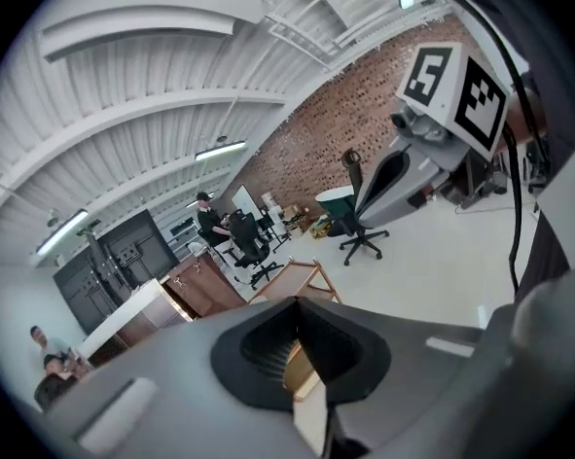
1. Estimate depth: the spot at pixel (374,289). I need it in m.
1.152 m.
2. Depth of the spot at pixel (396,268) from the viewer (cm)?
Approximately 117.4 cm.
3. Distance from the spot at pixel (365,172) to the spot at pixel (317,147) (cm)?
It comes to 107.7 cm.
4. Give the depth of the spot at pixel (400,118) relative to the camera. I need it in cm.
11.5 cm.
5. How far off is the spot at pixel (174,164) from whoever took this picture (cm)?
That's 249.1 cm.
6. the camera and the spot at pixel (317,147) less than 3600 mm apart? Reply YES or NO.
YES
